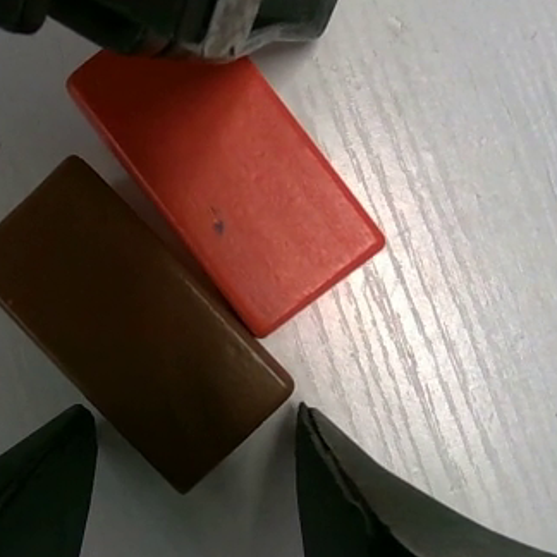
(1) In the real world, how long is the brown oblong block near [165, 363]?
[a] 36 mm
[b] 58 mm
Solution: b
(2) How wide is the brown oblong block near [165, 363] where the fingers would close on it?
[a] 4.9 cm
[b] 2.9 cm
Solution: b
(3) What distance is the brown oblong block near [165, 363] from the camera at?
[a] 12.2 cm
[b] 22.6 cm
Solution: a
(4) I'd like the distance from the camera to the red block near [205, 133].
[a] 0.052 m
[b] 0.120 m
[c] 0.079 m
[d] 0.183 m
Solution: b
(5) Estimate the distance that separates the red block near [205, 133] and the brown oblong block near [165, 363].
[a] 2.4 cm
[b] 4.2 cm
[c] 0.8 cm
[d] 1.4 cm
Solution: b
